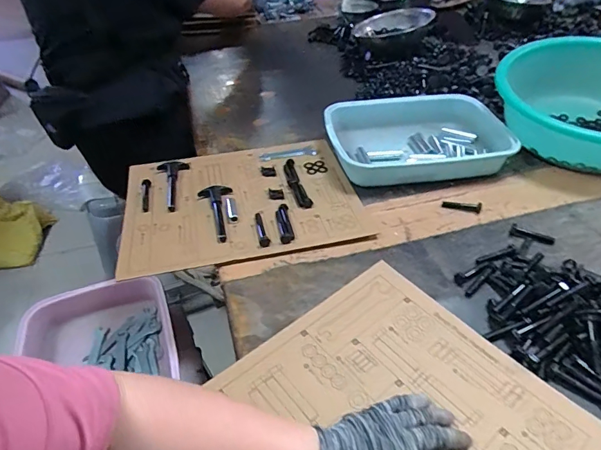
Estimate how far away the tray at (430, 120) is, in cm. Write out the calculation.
Edge pixels: (332, 147), (513, 133)
Physical size across the line of sight ≈ 33.5 cm
Size in pixels = √((513 − 332)² + (147 − 133)²) = 182 px
Focal length ≈ 420 px
Depth = focal length × physical size ÷ size in pixels = 420 × 33.5 ÷ 182 = 77.3 cm
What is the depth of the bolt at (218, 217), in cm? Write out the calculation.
Edge pixels: (227, 186), (220, 242)
Physical size across the line of sight ≈ 9.0 cm
Size in pixels = √((227 − 220)² + (242 − 186)²) = 56 px
Depth = focal length × physical size ÷ size in pixels = 420 × 9.0 ÷ 56 = 67.5 cm
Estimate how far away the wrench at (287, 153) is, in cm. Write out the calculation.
Edge pixels: (259, 157), (316, 150)
Physical size across the line of sight ≈ 10.8 cm
Size in pixels = √((316 − 259)² + (157 − 150)²) = 57 px
Depth = focal length × physical size ÷ size in pixels = 420 × 10.8 ÷ 57 = 79.6 cm
